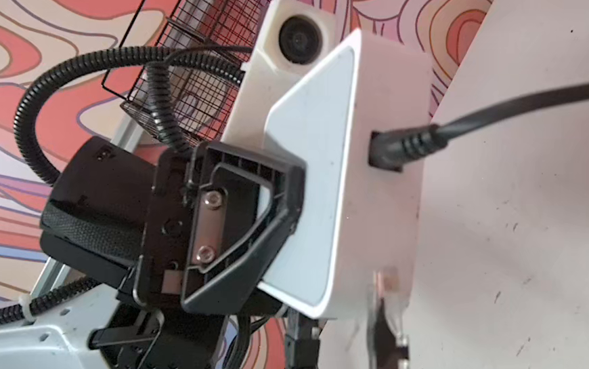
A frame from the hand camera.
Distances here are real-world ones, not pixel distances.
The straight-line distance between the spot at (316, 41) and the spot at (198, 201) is 0.089 meters.
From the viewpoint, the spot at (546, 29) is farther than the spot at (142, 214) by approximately 0.226 meters.
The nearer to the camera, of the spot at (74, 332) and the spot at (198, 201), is the spot at (198, 201).
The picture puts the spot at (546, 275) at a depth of 0.336 meters.
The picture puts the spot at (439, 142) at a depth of 0.093 meters.
